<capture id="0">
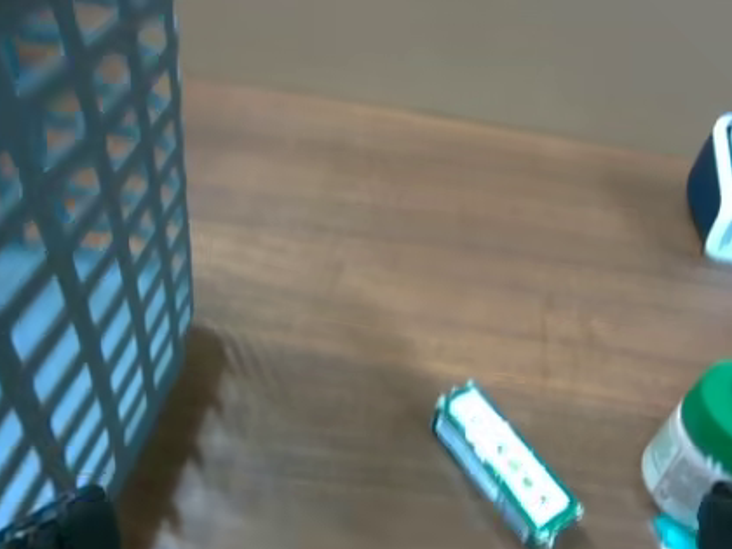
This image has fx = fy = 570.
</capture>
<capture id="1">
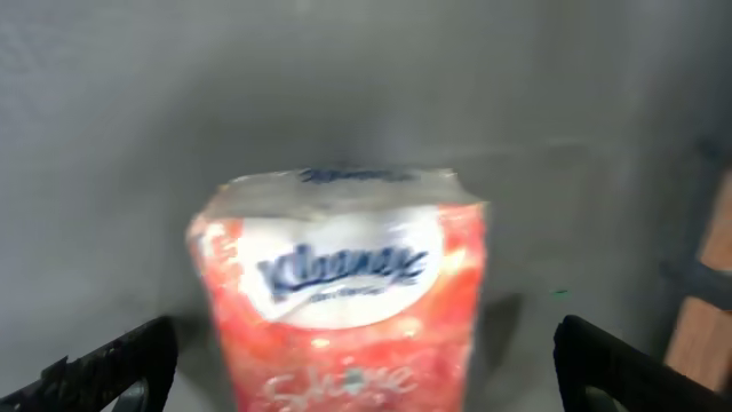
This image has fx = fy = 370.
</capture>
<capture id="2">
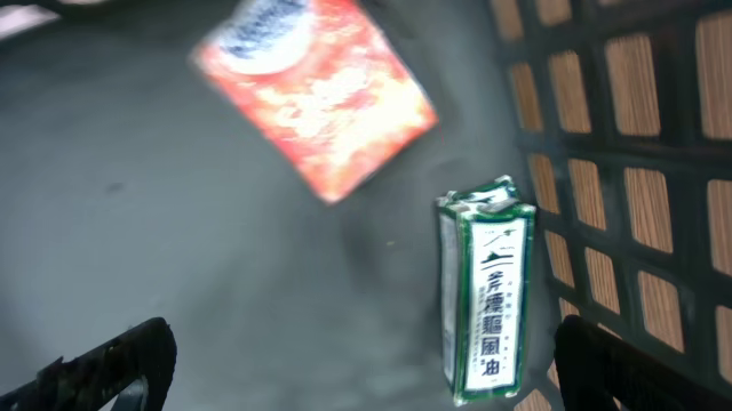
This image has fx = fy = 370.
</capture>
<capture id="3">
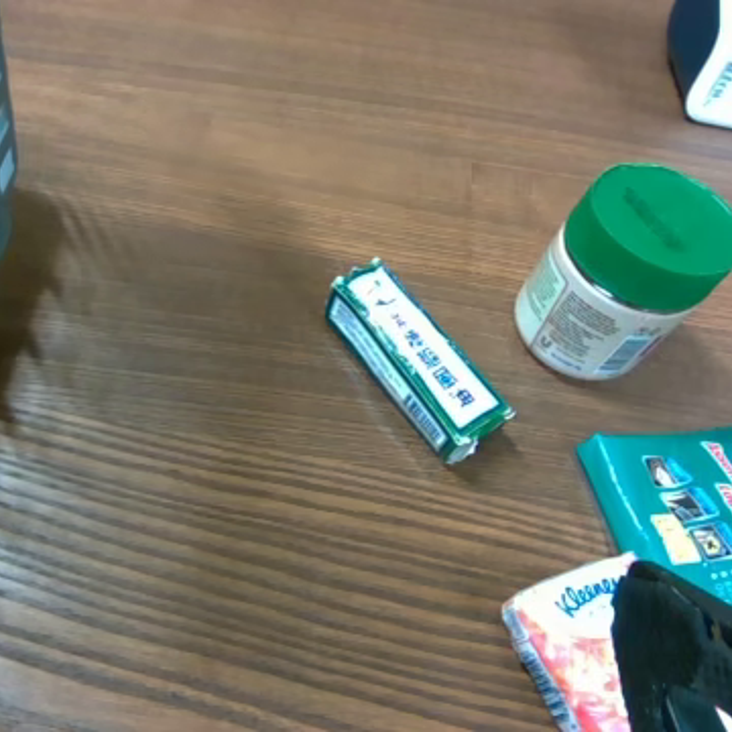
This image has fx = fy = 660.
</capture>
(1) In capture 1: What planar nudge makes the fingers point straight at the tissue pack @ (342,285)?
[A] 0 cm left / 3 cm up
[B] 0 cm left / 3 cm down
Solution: [A] 0 cm left / 3 cm up
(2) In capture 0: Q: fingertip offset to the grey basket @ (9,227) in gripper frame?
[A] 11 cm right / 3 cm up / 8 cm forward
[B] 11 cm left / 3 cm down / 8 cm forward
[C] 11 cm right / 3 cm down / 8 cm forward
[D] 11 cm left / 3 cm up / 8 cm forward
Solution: [D] 11 cm left / 3 cm up / 8 cm forward
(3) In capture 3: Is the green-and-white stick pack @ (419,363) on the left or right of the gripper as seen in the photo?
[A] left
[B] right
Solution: [B] right
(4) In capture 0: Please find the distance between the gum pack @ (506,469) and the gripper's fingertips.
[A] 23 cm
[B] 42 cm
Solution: [A] 23 cm
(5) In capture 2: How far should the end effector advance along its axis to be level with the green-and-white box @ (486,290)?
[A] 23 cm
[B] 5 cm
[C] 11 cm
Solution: [B] 5 cm
